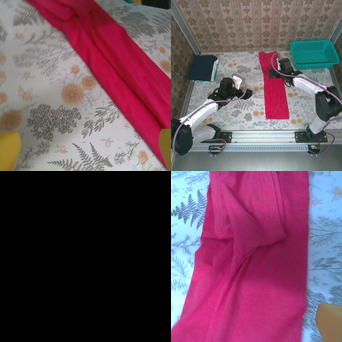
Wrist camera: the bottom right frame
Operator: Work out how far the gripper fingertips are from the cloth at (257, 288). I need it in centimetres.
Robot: 12.0 centimetres
